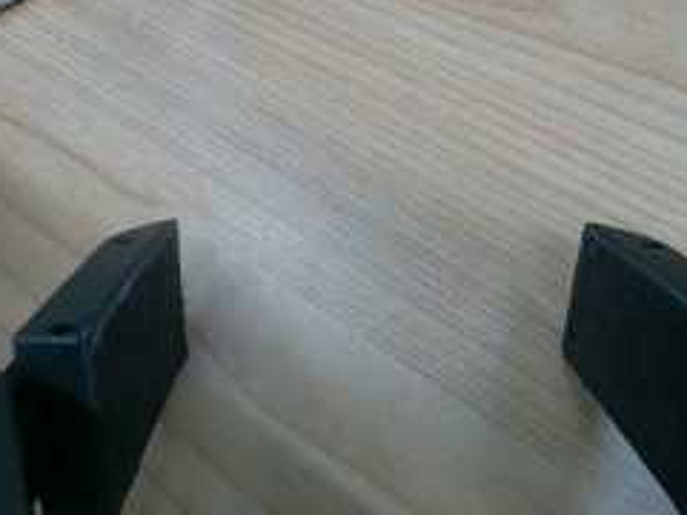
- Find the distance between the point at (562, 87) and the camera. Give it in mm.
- 138 millimetres
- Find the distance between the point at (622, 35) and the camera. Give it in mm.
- 145 millimetres
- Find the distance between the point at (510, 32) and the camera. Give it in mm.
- 145 millimetres
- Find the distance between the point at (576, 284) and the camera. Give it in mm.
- 91 millimetres
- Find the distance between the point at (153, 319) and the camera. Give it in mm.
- 80 millimetres
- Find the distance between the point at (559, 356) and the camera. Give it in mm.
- 109 millimetres
